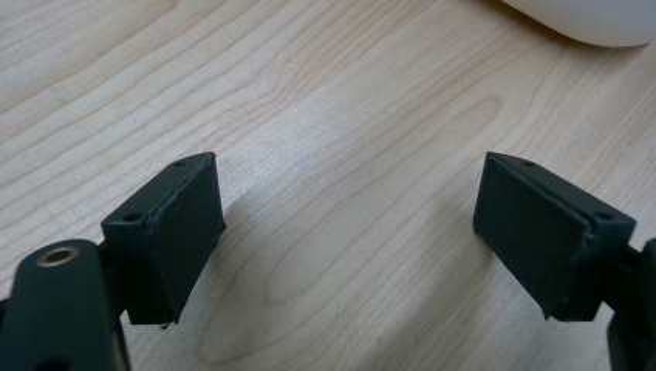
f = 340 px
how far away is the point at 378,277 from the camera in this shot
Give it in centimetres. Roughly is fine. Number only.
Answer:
11
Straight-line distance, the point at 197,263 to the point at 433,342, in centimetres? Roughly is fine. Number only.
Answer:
7
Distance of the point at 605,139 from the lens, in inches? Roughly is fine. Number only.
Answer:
5
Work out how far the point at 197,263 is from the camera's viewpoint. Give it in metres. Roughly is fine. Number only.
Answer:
0.08
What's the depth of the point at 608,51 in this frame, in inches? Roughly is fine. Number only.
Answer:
6
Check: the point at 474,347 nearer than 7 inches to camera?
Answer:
Yep.
